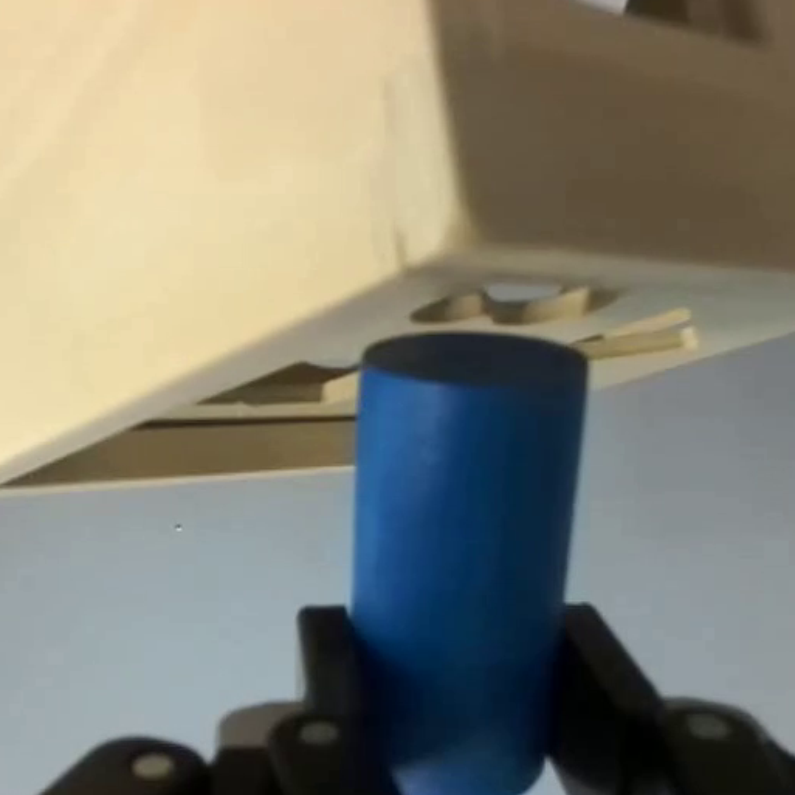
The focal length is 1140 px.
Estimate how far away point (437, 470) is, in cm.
13.9
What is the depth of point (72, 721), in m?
0.640
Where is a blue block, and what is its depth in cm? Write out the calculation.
Location: (468, 504)
Edges: (351, 561), (566, 579)
Size in the image = sqrt((566 - 351)**2 + (579 - 561)**2) = 216 px
True size ~ 2.8 cm
Distance from the camera = focal length * true size / size in the image = 1140 * 2.8 / 216 = 14.8 cm
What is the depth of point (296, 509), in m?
0.513
